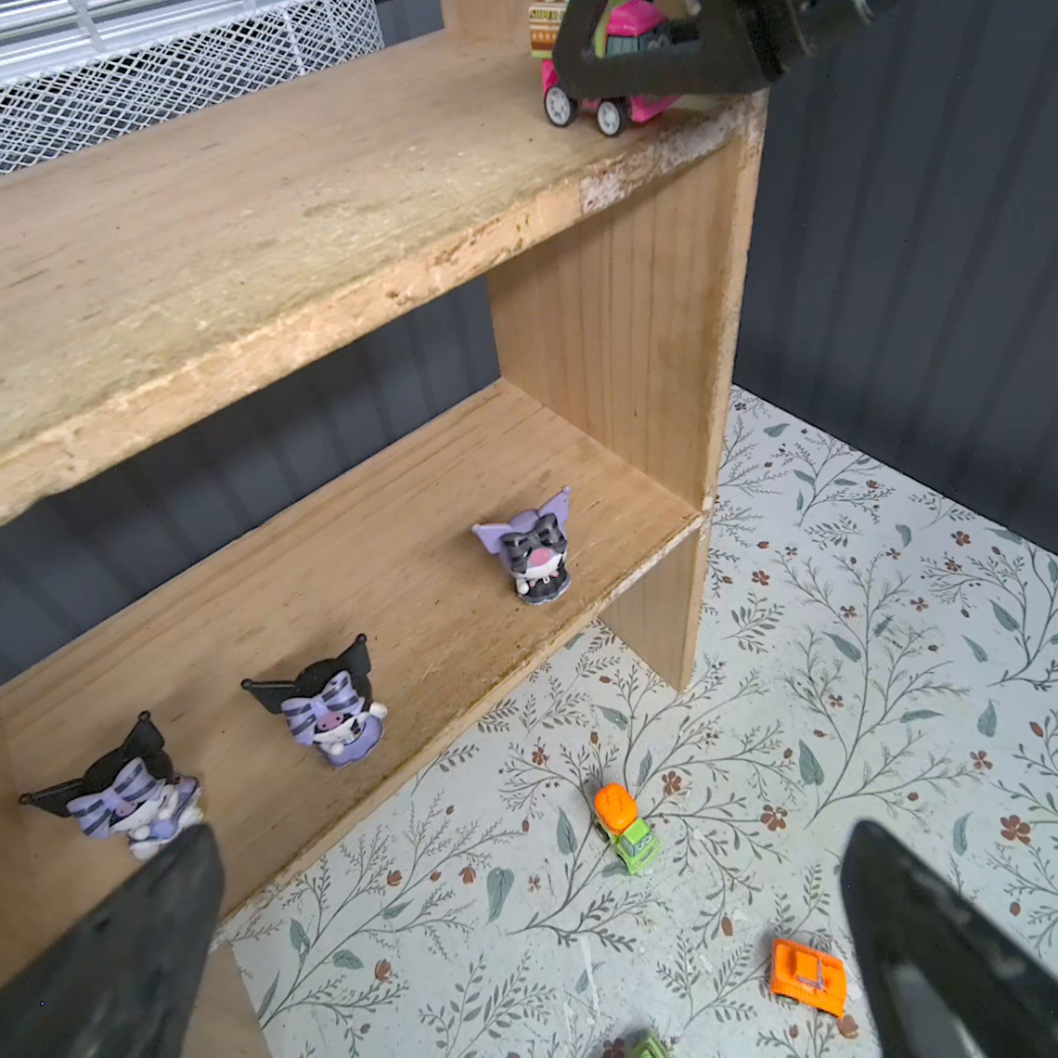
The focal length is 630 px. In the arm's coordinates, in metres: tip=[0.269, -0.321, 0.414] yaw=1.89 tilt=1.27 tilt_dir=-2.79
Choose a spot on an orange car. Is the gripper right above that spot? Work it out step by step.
Orange car: at (804, 971)
Spot straight below the gripper: below the picture
Offset right in the picture ≈ 0.124 m
Offset up in the picture ≈ 0.053 m
Picture right, in the arm's axes = (cos(yaw), sin(yaw)) = (cos(1.89), sin(1.89)) = (-0.314, 0.949)
Picture up, in the arm's axes = (-sin(yaw), cos(yaw)) = (-0.949, -0.314)
Move = offset right × picture right + offset up × picture up = 0.124 × (-0.314, 0.949) + 0.053 × (-0.949, -0.314) = (-0.089, 0.101) m
Goal = tip + move = (0.269, -0.321) + (-0.089, 0.101) = (0.180, -0.220) m
Distance to move = √((-0.089)² + 0.101²) = 0.135 m
Lined up (within 0.02 m)? 0.135 ≥ 0.02, so no
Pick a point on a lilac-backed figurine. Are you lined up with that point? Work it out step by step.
Lilac-backed figurine: at (525, 541)
Spot straight below the gripper: below the picture
Offset right in the picture ≈ -0.014 m
Offset up in the picture ≈ 0.180 m
Picture right, in the arm's axes = (cos(yaw), sin(yaw)) = (cos(1.89), sin(1.89)) = (-0.314, 0.949)
Picture up, in the arm's axes = (-sin(yaw), cos(yaw)) = (-0.949, -0.314)
Move = offset right × picture right + offset up × picture up = -0.014 × (-0.314, 0.949) + 0.180 × (-0.949, -0.314) = (-0.166, -0.070) m
Goal = tip + move = (0.269, -0.321) + (-0.166, -0.070) = (0.103, -0.391) m
Distance to move = √((-0.166)² + (-0.070)²) = 0.180 m
Lined up (within 0.02 m)? 0.180 ≥ 0.02, so no
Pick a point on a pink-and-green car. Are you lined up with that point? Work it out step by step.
Pink-and-green car: at (637, 27)
Spot straight below the gripper: below the picture
Offset right in the picture ≈ 0.046 m
Offset up in the picture ≈ 0.211 m
Picture right, in the arm's axes = (cos(yaw), sin(yaw)) = (cos(1.89), sin(1.89)) = (-0.314, 0.949)
Picture up, in the arm's axes = (-sin(yaw), cos(yaw)) = (-0.949, -0.314)
Move = offset right × picture right + offset up × picture up = 0.046 × (-0.314, 0.949) + 0.211 × (-0.949, -0.314) = (-0.215, -0.023) m
Goal = tip + move = (0.269, -0.321) + (-0.215, -0.023) = (0.054, -0.344) m
Distance to move = √((-0.215)² + (-0.023)²) = 0.216 m
Lined up (within 0.02 m)? 0.216 ≥ 0.02, so no
